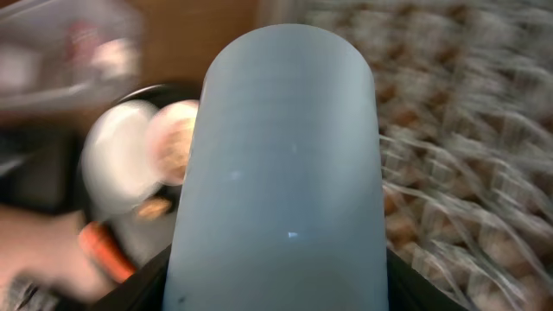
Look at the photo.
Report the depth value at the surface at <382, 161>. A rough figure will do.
0.33 m.

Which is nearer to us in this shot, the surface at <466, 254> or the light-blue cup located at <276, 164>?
The light-blue cup located at <276, 164>.

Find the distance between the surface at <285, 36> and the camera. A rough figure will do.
0.09 m.

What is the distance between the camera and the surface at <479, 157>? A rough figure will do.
0.30 m.

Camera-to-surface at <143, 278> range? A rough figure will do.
0.07 m.

